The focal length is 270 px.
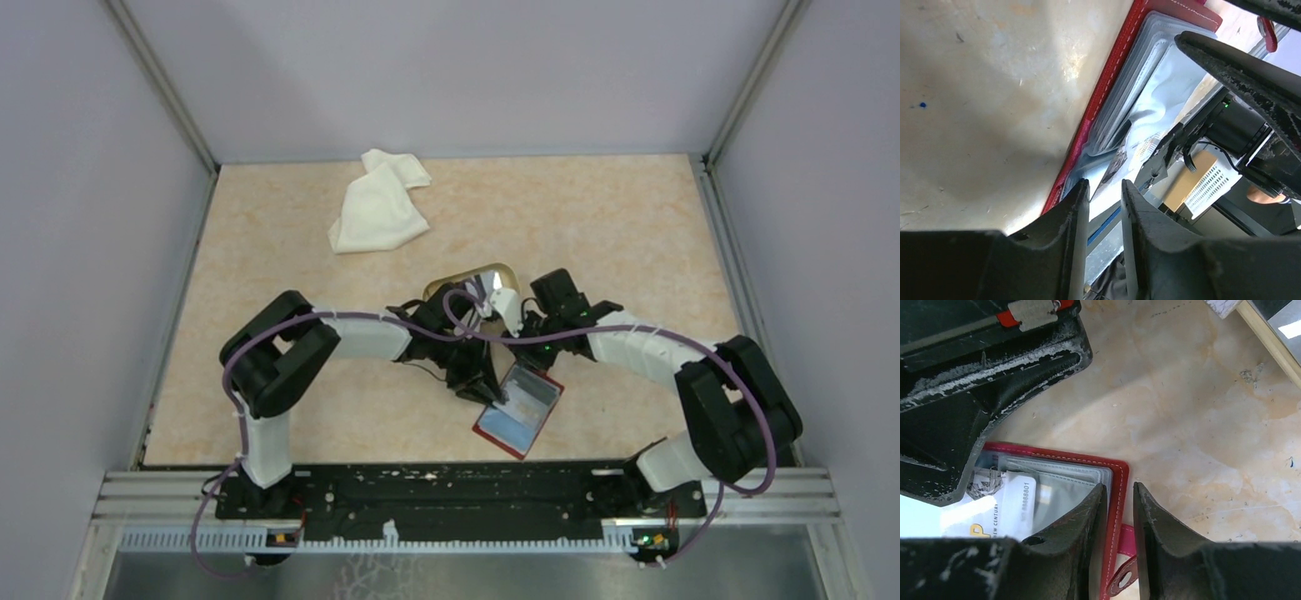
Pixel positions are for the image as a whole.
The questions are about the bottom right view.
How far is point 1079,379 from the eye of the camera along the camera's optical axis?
15.2 centimetres

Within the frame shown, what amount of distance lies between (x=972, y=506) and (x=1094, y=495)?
0.082 meters

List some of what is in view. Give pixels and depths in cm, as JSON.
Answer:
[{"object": "desk", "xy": [1186, 424], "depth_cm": 15.0}]

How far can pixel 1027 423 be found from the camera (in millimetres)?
162

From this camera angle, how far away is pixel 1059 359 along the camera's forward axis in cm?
7.8

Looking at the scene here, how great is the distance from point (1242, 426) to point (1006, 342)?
12.8 cm

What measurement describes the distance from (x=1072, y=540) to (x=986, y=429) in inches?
2.04

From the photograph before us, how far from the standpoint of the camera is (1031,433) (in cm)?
16.3

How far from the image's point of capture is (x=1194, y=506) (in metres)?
0.161

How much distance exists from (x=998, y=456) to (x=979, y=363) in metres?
0.094

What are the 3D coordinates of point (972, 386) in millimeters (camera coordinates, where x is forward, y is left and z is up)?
(77, 35, 17)

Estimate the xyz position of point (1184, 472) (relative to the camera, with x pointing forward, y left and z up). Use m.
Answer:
(0.157, -0.050, -0.013)

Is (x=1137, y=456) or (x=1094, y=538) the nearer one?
(x=1094, y=538)

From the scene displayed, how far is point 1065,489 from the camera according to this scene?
154 mm

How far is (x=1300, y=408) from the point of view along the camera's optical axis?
0.140m

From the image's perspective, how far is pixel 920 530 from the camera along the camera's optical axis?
0.566 feet

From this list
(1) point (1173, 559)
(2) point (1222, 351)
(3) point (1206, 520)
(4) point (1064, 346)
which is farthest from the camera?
(3) point (1206, 520)

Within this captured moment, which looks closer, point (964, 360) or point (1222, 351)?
point (964, 360)
